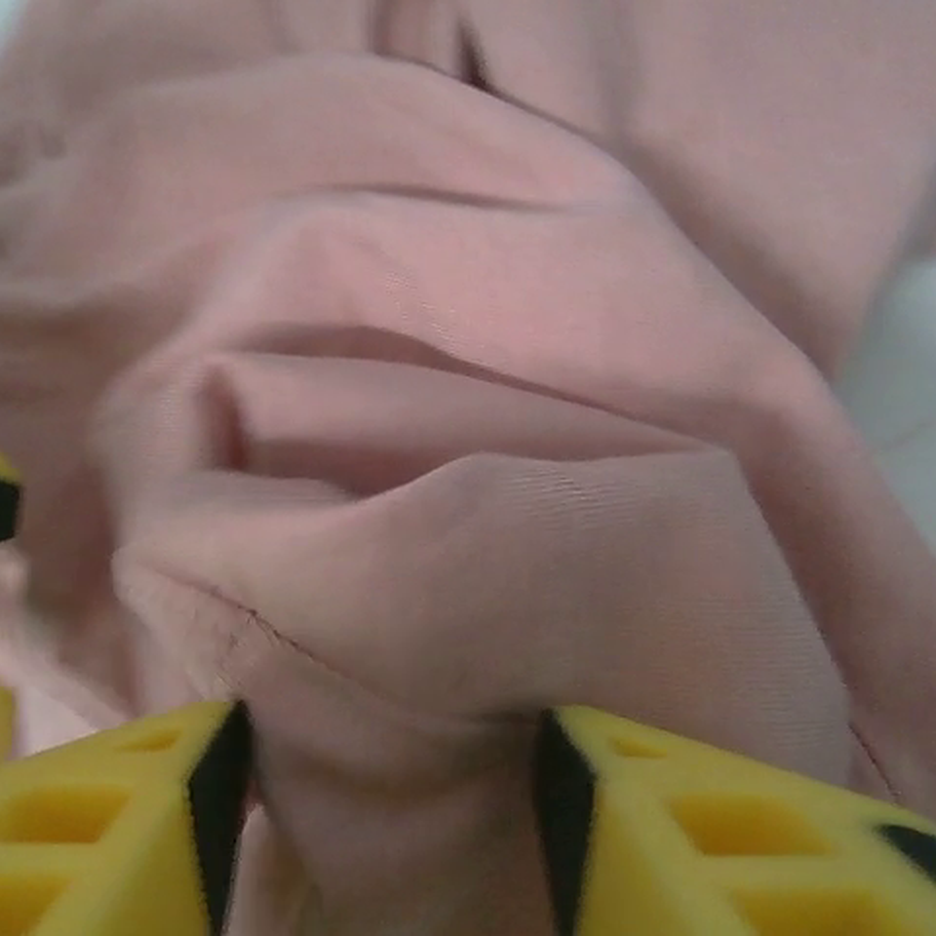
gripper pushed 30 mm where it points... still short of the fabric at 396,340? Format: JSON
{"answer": true}
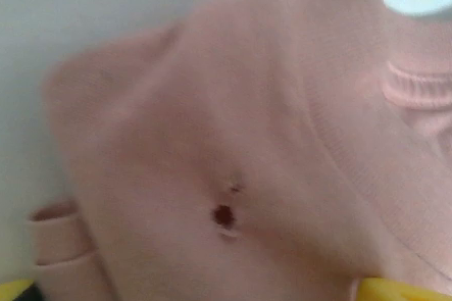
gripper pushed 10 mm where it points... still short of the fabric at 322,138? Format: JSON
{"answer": true}
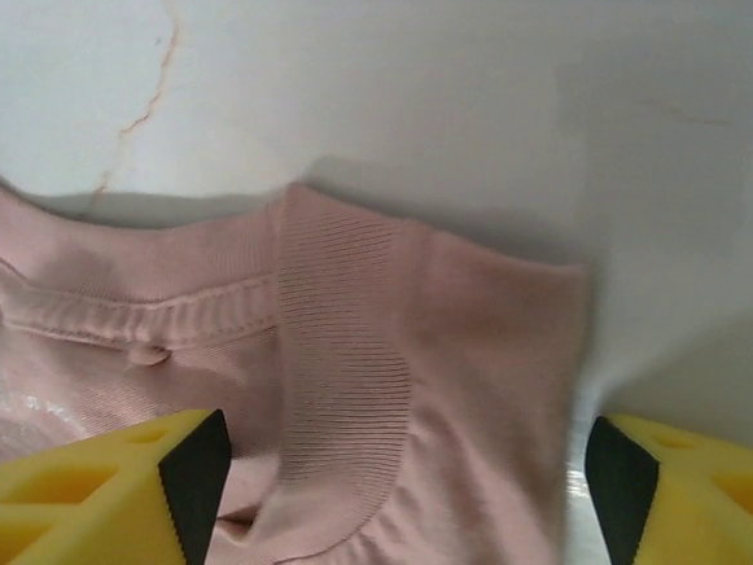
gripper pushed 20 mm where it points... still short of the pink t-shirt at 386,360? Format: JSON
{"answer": false}
